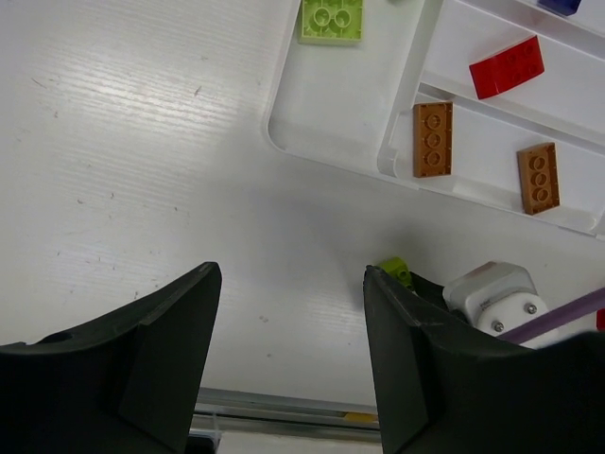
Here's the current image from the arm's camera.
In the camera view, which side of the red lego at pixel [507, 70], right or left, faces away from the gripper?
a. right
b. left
a
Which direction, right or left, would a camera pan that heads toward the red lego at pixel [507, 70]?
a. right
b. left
a
